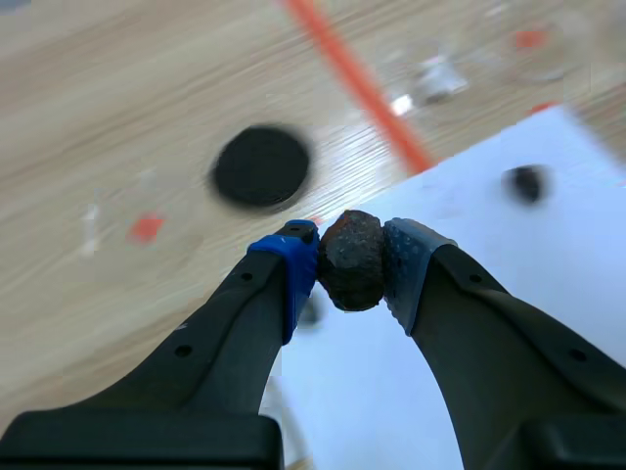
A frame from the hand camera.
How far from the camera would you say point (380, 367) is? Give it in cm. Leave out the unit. 24.6
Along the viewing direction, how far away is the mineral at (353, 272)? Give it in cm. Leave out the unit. 12.5
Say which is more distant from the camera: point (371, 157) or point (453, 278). point (371, 157)
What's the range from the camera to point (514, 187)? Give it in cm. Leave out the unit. 28.6
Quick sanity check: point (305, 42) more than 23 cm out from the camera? Yes
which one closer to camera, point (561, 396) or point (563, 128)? point (561, 396)
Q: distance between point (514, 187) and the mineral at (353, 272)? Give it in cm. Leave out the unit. 21.7
